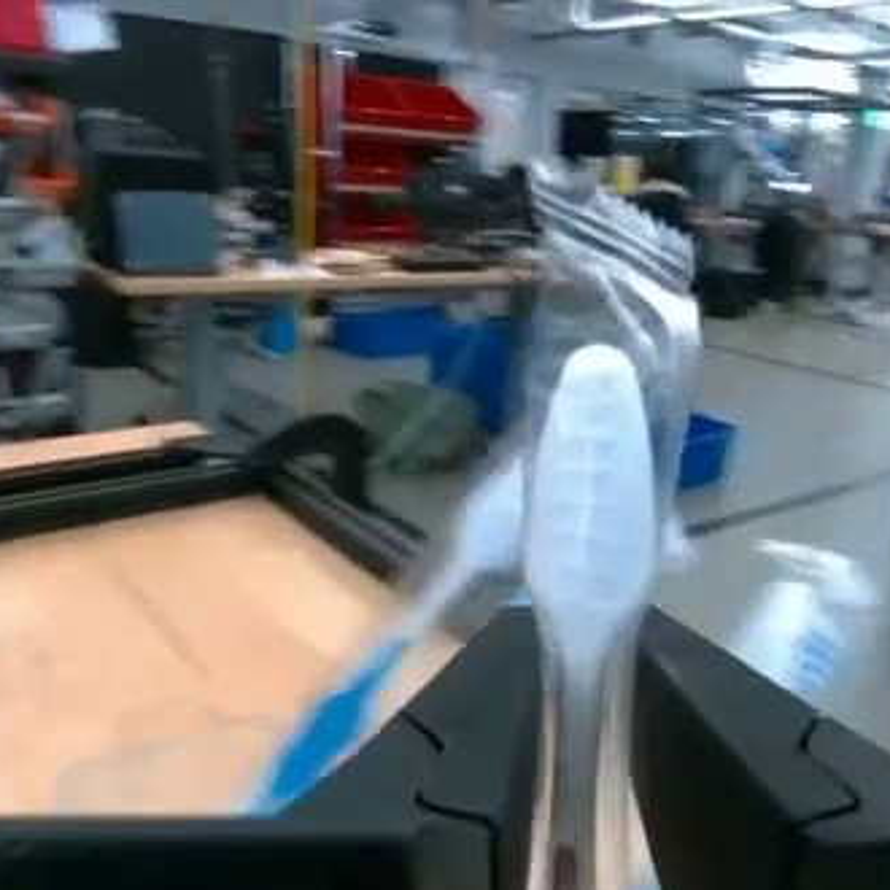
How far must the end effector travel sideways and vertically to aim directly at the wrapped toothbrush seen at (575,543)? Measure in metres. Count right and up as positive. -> [-0.001, 0.016]
